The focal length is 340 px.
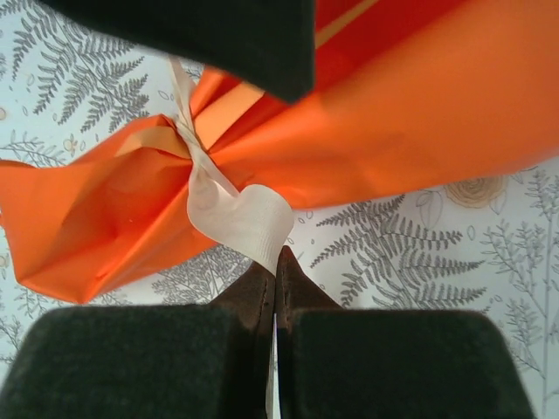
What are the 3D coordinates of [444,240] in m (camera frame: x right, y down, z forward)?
(0.107, 0.021, 0.225)

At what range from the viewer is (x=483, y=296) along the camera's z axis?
22.3 centimetres

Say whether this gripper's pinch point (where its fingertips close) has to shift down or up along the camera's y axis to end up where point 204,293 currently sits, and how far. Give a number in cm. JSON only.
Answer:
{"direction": "down", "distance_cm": 4.0}

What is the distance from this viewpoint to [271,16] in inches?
3.49

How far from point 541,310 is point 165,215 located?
0.240 m

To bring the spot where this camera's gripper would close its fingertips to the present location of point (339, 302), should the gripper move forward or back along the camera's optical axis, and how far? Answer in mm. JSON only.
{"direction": "forward", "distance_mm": 81}

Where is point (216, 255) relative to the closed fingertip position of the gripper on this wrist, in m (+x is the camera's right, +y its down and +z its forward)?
(-0.043, 0.013, 0.087)

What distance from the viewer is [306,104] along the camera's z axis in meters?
0.146

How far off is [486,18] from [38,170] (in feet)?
0.612

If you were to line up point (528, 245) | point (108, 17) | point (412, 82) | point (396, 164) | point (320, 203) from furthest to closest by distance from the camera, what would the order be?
1. point (528, 245)
2. point (320, 203)
3. point (396, 164)
4. point (412, 82)
5. point (108, 17)

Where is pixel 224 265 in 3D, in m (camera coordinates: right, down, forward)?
(-0.039, 0.040, 0.236)

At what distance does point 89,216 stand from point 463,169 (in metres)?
0.173

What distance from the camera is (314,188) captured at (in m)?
0.178

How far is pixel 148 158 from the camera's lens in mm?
148

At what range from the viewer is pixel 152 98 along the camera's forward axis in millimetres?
237

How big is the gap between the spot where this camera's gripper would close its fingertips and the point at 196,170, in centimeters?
5.2

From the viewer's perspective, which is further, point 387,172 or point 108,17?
point 387,172

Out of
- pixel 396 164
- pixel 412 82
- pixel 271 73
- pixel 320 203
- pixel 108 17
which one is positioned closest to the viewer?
pixel 108 17

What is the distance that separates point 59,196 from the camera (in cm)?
14.3

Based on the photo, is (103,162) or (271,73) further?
(103,162)

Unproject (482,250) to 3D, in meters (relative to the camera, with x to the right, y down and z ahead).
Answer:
(0.132, 0.028, 0.223)

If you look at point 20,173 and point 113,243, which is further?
point 113,243

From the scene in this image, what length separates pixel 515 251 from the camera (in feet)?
0.727

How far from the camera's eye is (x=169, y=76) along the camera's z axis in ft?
0.775

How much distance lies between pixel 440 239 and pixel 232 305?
0.185 metres

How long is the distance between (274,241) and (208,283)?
0.432 feet

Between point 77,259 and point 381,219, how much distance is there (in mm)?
179
